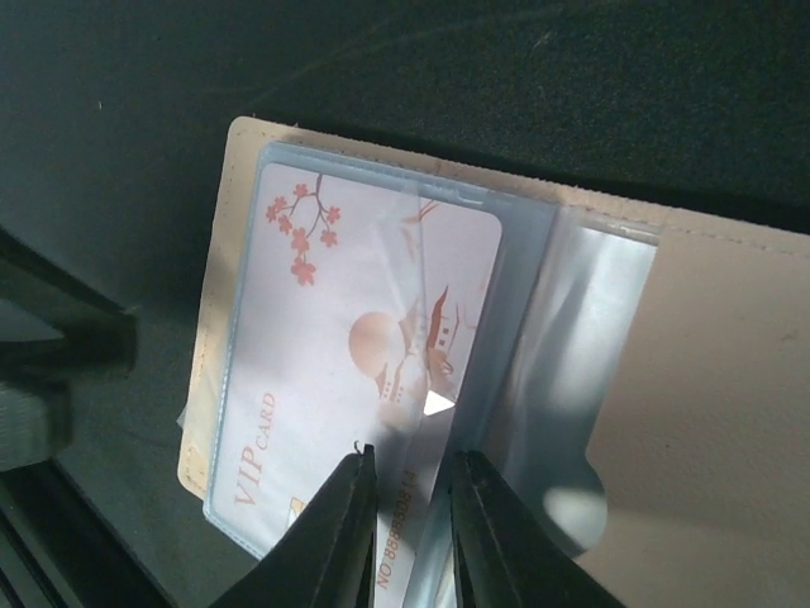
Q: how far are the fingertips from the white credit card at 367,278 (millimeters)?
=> 39
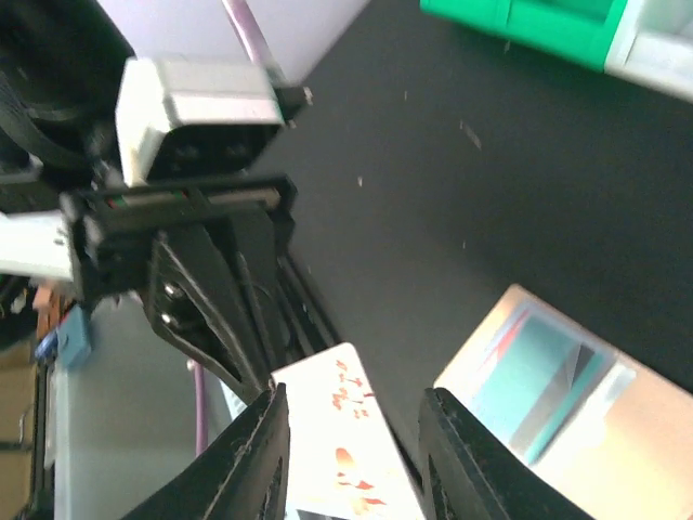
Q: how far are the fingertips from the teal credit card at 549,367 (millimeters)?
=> 244
